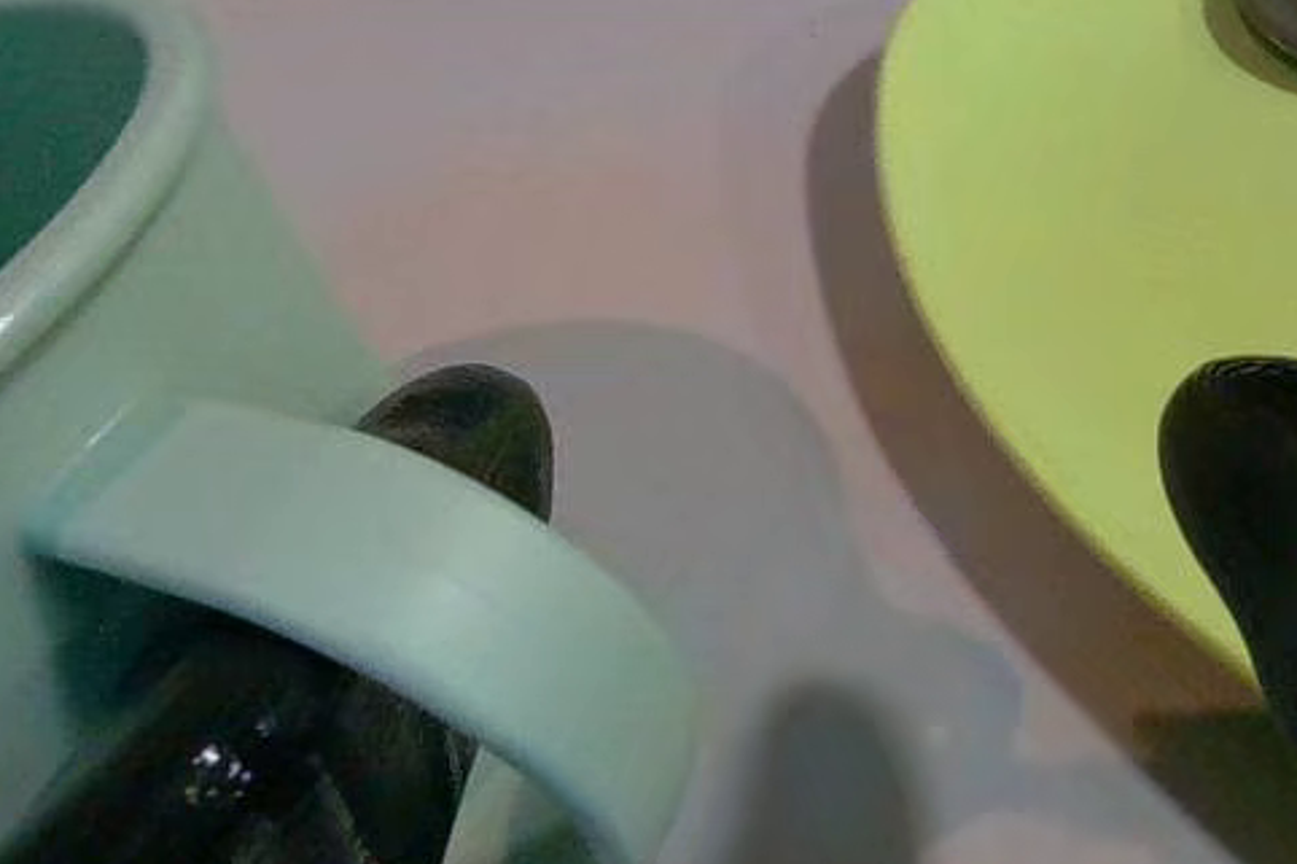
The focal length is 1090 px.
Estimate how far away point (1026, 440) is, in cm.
14.6
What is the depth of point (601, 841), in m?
0.07
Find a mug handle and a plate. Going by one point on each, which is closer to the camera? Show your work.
Mug handle: at (324, 534), depth ~ 6.3 cm
Plate: at (1126, 197), depth ~ 19.3 cm
Comparison: 6.3 < 19.3
Answer: mug handle
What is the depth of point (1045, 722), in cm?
13.4
